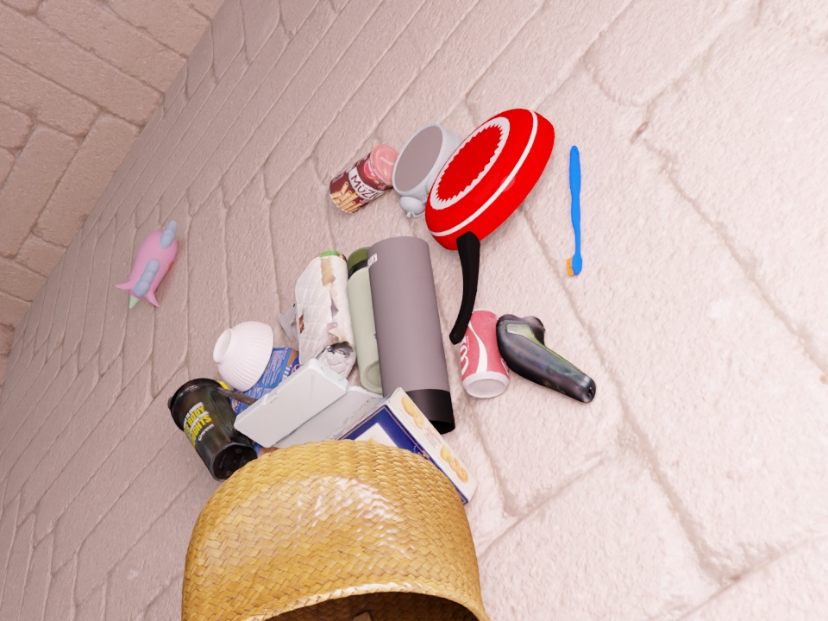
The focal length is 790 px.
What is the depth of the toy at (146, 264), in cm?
203.7
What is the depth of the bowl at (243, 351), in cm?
128.9
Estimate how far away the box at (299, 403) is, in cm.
110.7
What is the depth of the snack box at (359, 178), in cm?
130.4
